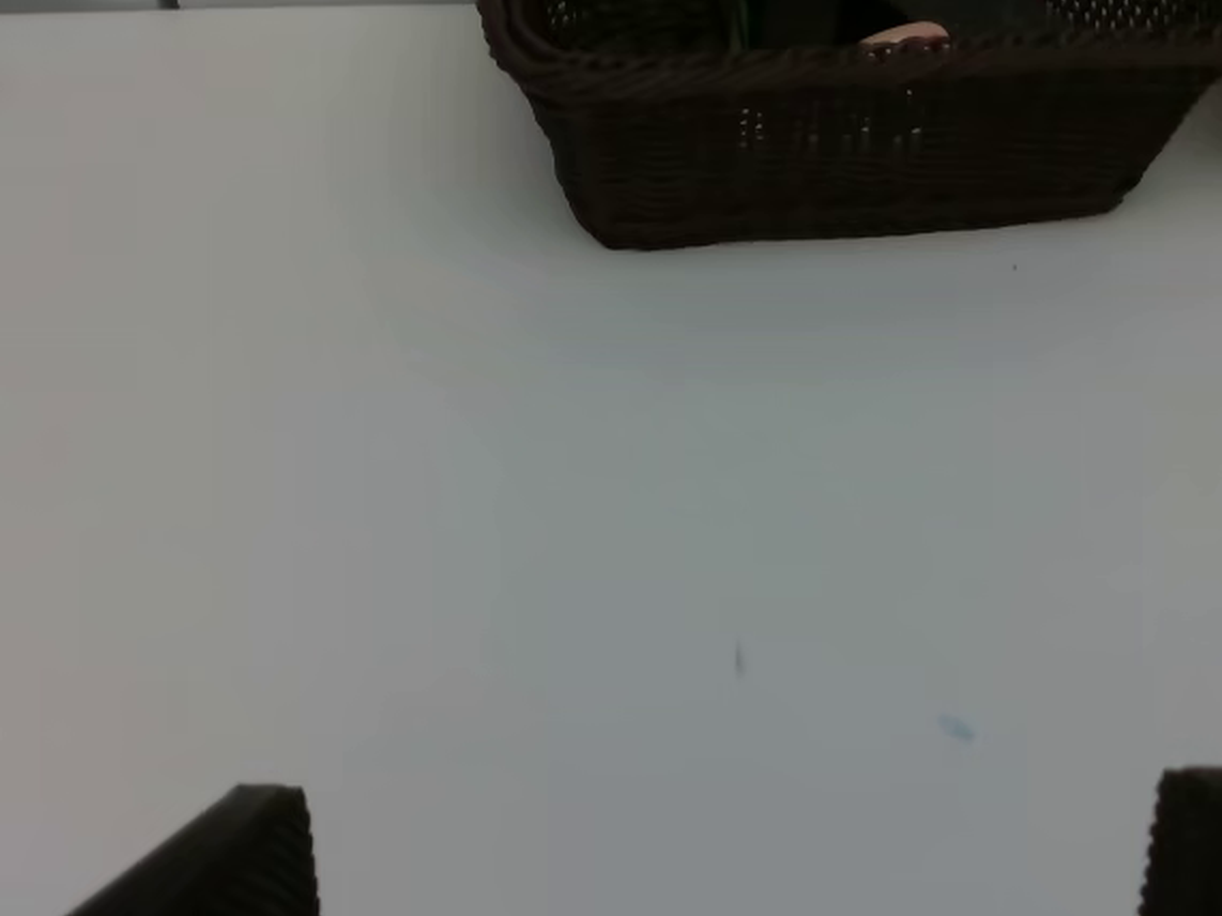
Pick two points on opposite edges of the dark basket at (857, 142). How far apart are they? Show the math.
True span ≈ 25.0 cm
Edges: (533, 115), (1186, 115)
Apparent span = 1186 - 533 = 653 px
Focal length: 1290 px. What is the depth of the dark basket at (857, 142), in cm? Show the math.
Depth = focal length · true span / apparent span = 1290 · 25.0 / 653 = 49.4 cm
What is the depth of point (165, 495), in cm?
45.5
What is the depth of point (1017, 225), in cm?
56.1
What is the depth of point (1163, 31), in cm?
46.9
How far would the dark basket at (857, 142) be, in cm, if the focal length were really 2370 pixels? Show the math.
Depth = focal length · true span / apparent span = 2370 · 25.0 / 653 = 90.7 cm
